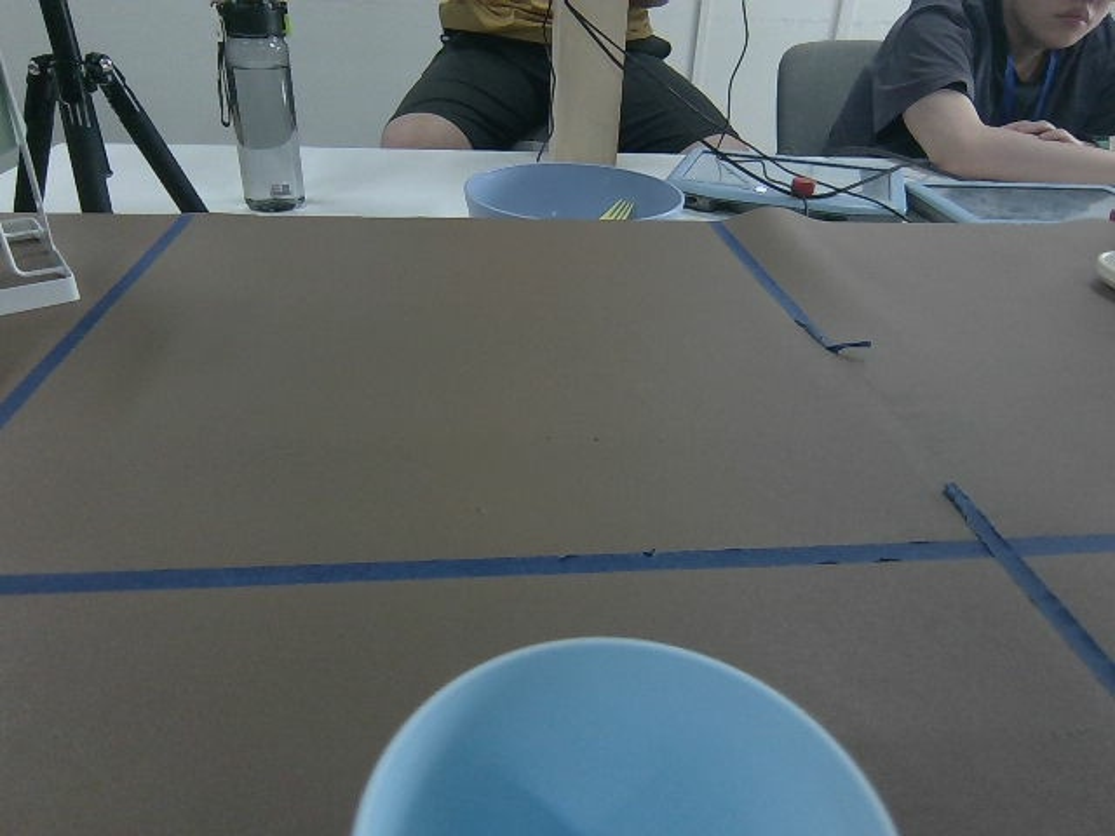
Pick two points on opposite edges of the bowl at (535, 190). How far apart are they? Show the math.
Physical span ≈ 19.6 cm
Edge pixels: (466, 190), (678, 190)
Span in the image = 678 - 466 = 212 px
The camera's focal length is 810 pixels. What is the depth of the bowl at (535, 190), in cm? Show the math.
Depth = focal length * physical span / span in the image = 810 * 19.6 / 212 = 74.9 cm
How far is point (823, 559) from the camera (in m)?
0.300
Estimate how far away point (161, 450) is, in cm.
34.1
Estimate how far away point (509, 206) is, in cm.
77.6
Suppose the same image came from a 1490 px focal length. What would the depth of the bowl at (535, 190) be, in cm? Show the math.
Depth = focal length * physical span / span in the image = 1490 * 19.6 / 212 = 137.8 cm
